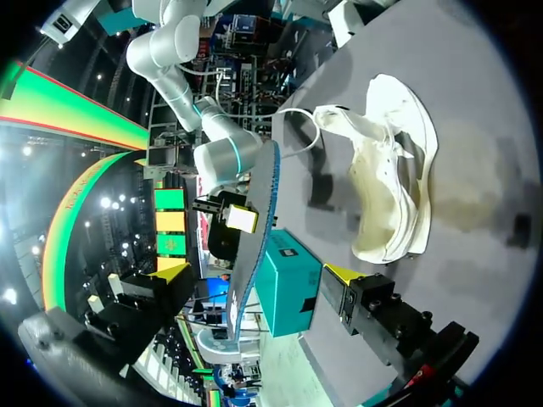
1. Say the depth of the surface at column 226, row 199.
Looks like 26.4 cm.
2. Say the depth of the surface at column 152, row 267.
Looks like 588.8 cm.
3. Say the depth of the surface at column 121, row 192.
Looks like 438.5 cm.
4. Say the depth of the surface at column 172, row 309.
Looks like 7.0 cm.
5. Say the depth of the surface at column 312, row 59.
Looks like 169.5 cm.
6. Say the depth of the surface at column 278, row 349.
Looks like 329.1 cm.
